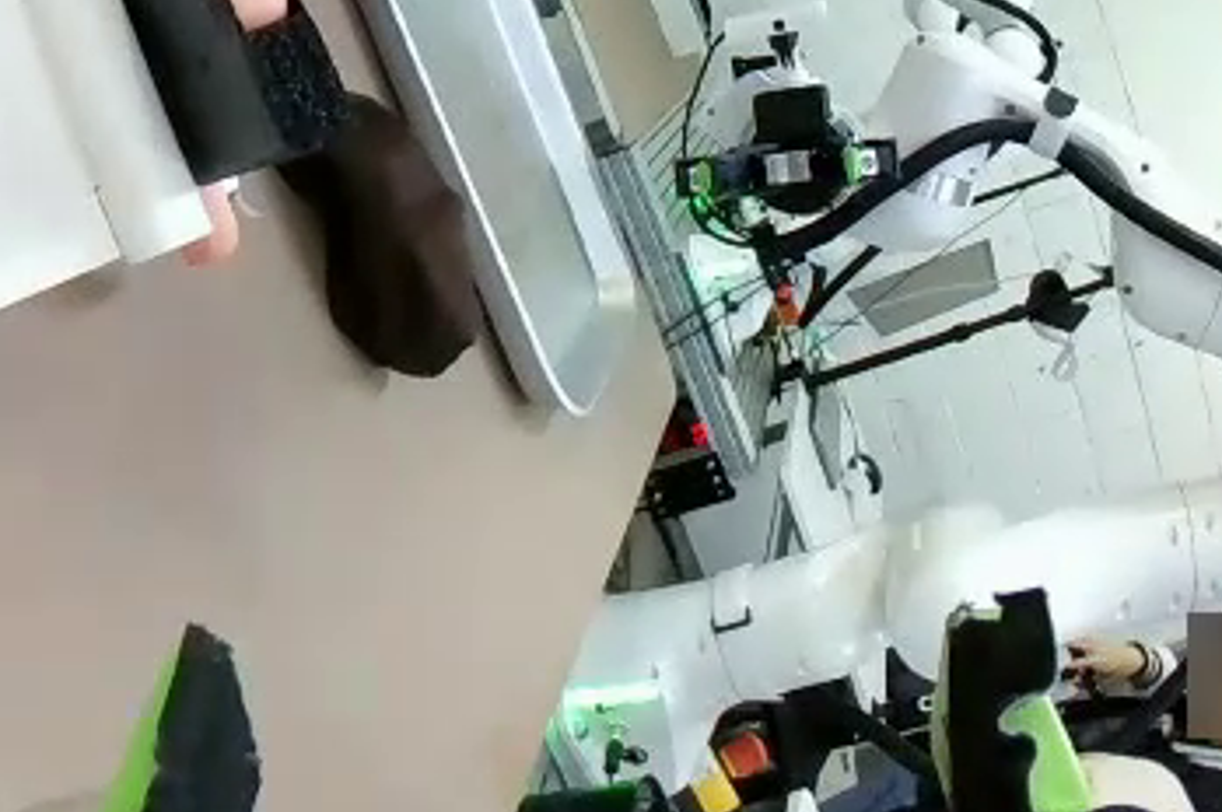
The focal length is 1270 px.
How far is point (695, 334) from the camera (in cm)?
215.3
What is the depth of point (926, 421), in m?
3.746
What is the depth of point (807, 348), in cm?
274.1
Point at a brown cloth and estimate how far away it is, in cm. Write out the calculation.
Location: (400, 274)
Edges: (326, 258), (465, 210)
Apparent span = sqrt((465 - 326)^2 + (258 - 210)^2) = 147 px
Physical span ≈ 7.0 cm
Distance from the camera = focal length * physical span / apparent span = 1270 * 7.0 / 147 = 60.5 cm
